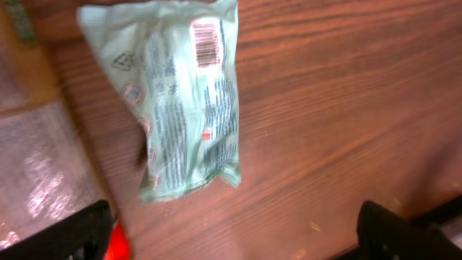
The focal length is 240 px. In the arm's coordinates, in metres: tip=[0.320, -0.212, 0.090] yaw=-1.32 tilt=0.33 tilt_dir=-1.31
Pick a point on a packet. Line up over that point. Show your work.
Packet: at (188, 101)
Going straight down, the gripper lands at: (197, 139)
Offset right in the image ≈ -0.004 m
Offset up in the image ≈ 0.026 m
Image right, in the arm's axes = (cos(yaw), sin(yaw)) = (cos(-1.32), sin(-1.32)) = (0.248, -0.969)
Image up, in the arm's axes = (-sin(yaw), cos(yaw)) = (0.969, 0.248)
Move = offset right * image right + offset up * image up = -0.004 * (0.248, -0.969) + 0.026 * (0.969, 0.248) = (0.024, 0.010) m
Goal = tip + move = (0.320, -0.212) + (0.024, 0.010) = (0.344, -0.202) m
Distance to move = sqrt(0.024^2 + 0.010^2) = 0.026 m
Lined up before the move (within 0.02 m)? 0.026 >= 0.02, so no
